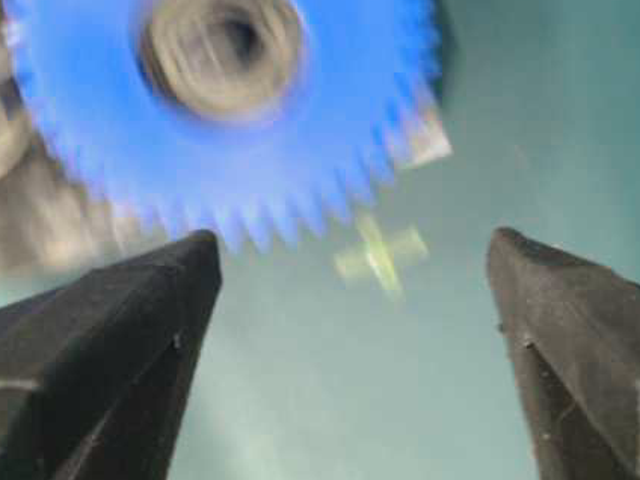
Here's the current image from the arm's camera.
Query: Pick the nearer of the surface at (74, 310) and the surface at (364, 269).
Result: surface at (74, 310)
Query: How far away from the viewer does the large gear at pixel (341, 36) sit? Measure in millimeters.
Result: 203
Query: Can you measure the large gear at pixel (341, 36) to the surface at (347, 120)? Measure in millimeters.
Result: 17
